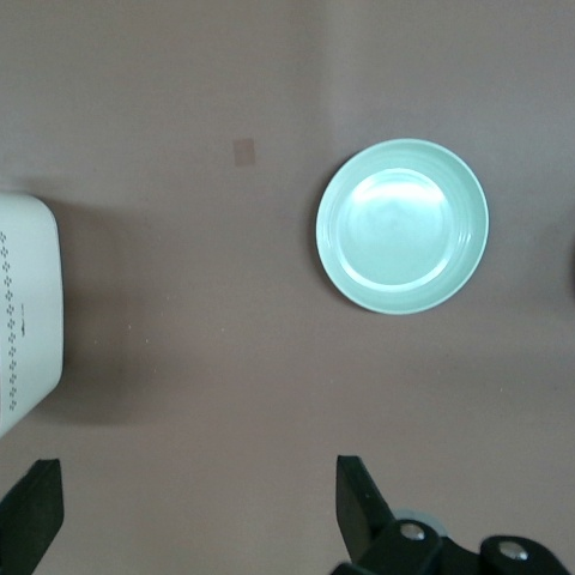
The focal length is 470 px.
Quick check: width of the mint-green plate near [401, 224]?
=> 7.8 inches
